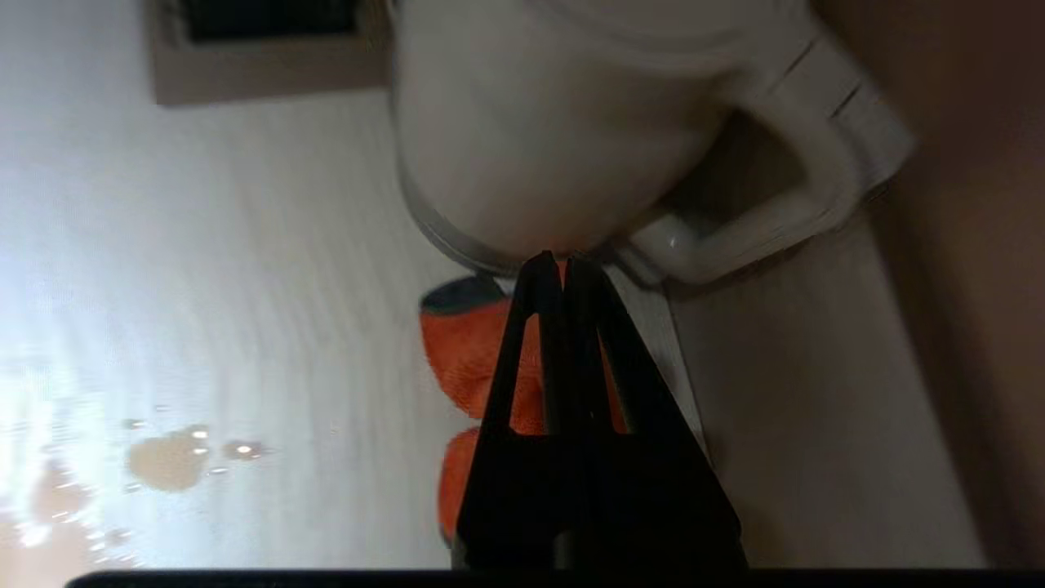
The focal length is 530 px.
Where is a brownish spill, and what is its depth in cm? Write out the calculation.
Pixel: (165, 458)
Edges: (164, 437), (180, 491)
Apparent size = sqrt((180 - 164)^2 + (491 - 437)^2) = 56 px
Actual size: about 2.8 cm
Depth = focal length * actual size / apparent size = 530 * 2.8 / 56 = 26.5 cm
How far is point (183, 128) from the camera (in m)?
0.30
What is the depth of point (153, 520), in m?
0.25
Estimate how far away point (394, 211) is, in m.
0.31
